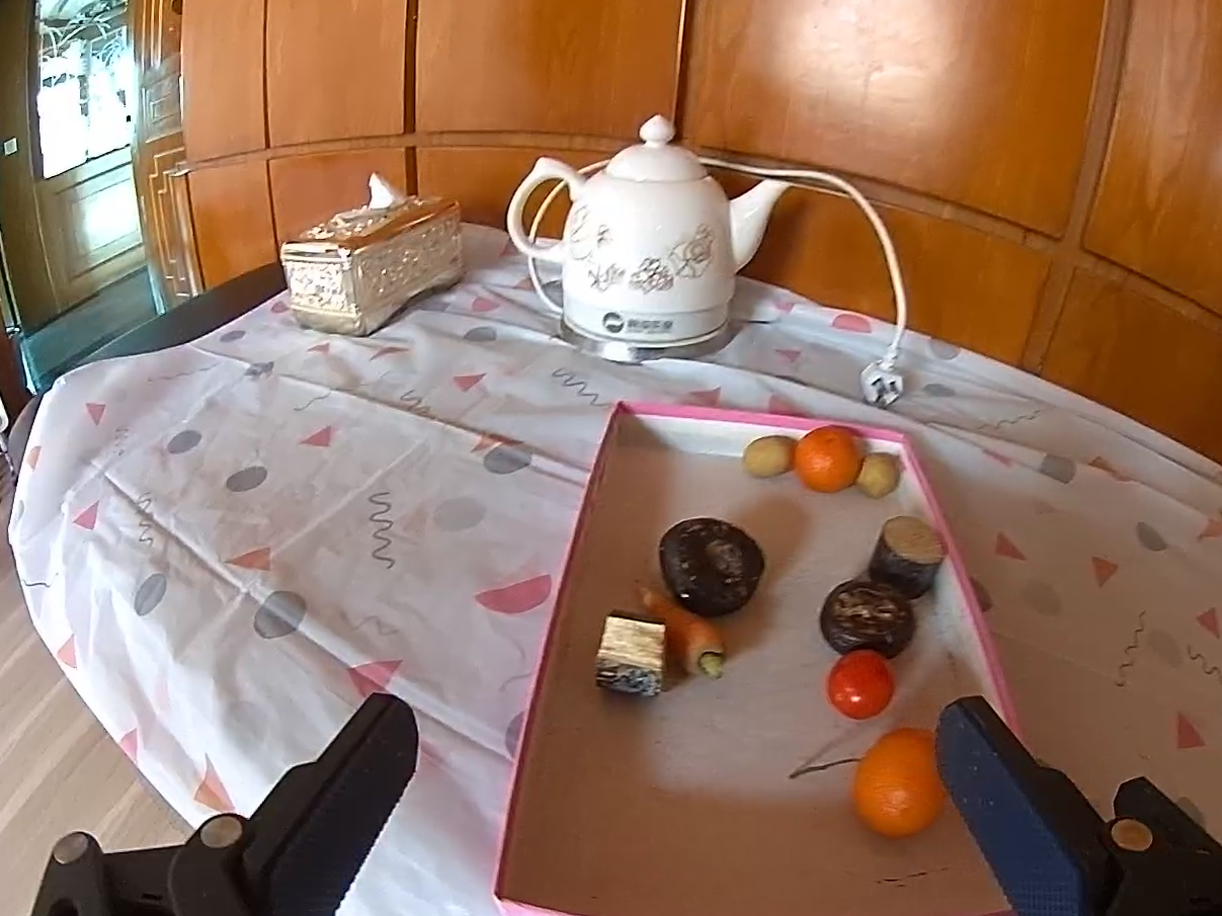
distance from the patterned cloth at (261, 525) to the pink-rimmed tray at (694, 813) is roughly 29 cm
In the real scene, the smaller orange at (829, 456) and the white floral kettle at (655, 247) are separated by 22 cm, point to point.
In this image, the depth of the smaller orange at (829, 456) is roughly 35 cm.
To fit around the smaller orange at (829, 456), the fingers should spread 4 cm.
